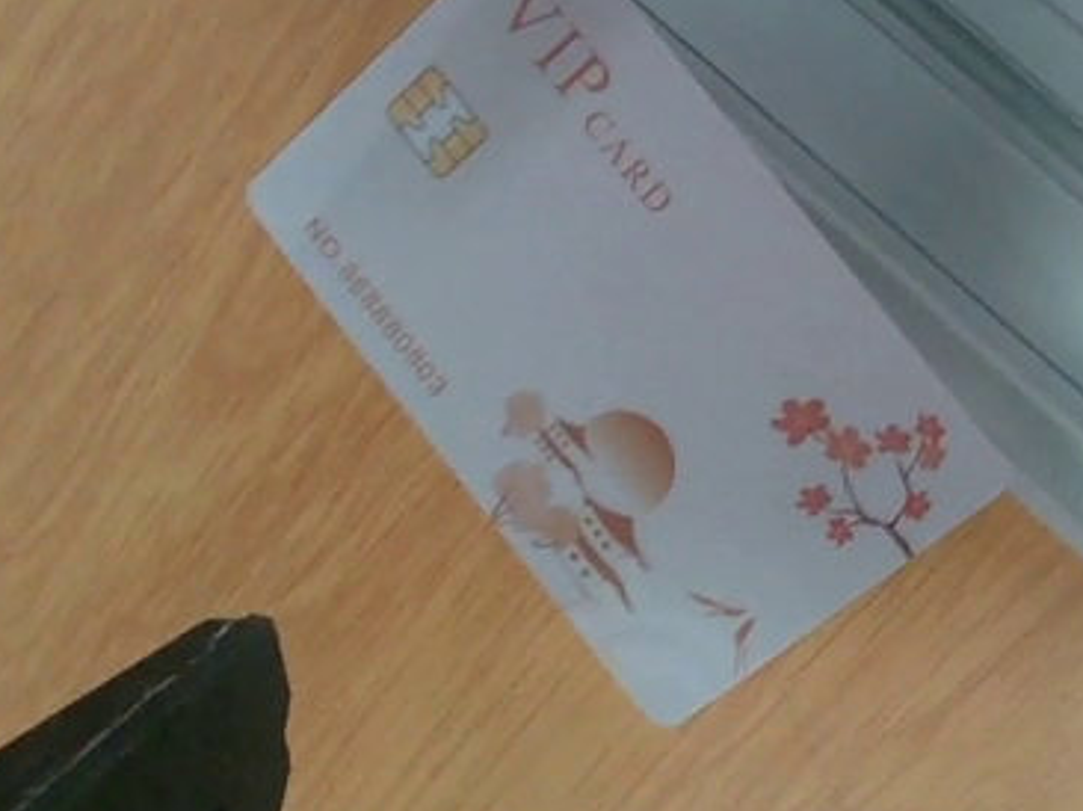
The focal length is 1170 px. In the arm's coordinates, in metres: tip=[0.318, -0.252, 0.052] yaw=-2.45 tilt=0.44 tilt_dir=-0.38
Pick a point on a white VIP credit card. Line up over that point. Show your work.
White VIP credit card: pixel (569, 264)
Spot straight below the gripper: (795, 539)
Error right in the picture ≈ -0.027 m
Error up in the picture ≈ 0.032 m
Picture right, in the arm's axes = (cos(yaw), sin(yaw)) = (cos(-2.45), sin(-2.45)) = (-0.770, -0.638)
Picture up, in the arm's axes = (-sin(yaw), cos(yaw)) = (0.638, -0.770)
Move = error right × picture right + error up × picture up = -0.027 × (-0.770, -0.638) + 0.032 × (0.638, -0.770) = (0.041, -0.007) m
New position = tip + move = (0.318, -0.252) + (0.041, -0.007) = (0.359, -0.259) m
Length of the move = √(0.041² + (-0.007)²) = 0.042 m
Lined up before the move (within 0.02 m)? 0.042 ≥ 0.02, so no
